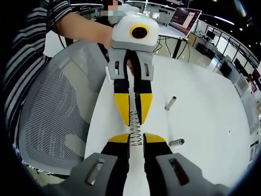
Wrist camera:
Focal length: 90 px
* **greater camera distance (the point at (169, 68), the point at (166, 161)):** point at (169, 68)
* **the point at (66, 106) z distance from camera (cm):** 18.0
* **closer to camera (the point at (189, 55) vs the point at (187, 91)):** point at (187, 91)
* **farther object (the point at (118, 54) | the point at (106, 34)):** point at (106, 34)
* **Euclidean the point at (66, 106)–the point at (106, 34) (cm):** 21.2
* **line length the point at (187, 91) to the point at (118, 54) (cm):** 30.8
